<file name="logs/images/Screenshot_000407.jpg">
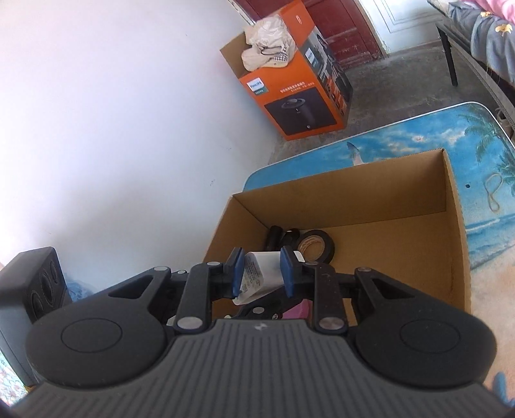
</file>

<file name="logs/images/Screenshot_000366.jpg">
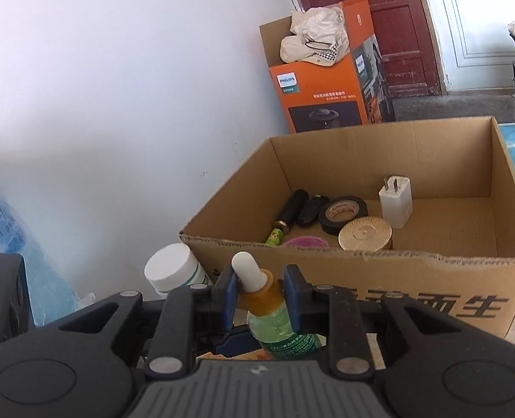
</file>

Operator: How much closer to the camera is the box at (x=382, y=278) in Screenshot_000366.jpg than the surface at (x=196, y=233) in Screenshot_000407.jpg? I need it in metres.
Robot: 0.839
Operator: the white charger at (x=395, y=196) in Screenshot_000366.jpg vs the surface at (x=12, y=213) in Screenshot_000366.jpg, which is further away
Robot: surface at (x=12, y=213) in Screenshot_000366.jpg
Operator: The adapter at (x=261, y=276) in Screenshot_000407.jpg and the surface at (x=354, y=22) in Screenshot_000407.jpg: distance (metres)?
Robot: 1.961
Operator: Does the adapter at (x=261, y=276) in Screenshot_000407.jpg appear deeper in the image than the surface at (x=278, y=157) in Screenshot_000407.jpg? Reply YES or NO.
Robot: NO
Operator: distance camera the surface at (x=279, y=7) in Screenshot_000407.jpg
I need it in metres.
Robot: 1.468
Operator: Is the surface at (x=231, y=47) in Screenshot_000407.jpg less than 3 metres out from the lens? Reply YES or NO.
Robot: YES
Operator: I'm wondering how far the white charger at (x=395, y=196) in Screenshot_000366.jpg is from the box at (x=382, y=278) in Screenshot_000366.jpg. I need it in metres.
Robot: 0.165
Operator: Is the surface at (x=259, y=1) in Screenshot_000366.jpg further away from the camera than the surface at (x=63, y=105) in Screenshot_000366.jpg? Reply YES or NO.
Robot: YES
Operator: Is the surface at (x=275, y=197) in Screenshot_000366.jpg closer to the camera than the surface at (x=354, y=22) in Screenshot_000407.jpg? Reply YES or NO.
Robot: YES
